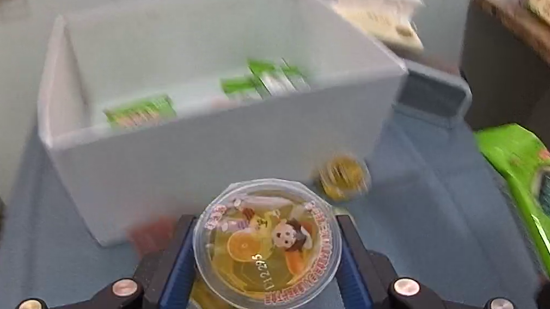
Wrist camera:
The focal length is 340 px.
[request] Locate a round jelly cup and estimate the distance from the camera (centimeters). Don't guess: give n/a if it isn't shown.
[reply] (266, 245), 10 cm
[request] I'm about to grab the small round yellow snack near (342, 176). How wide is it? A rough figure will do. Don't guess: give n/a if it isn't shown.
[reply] 5 cm
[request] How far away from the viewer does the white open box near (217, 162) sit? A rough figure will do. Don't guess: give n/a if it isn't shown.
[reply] 24 cm
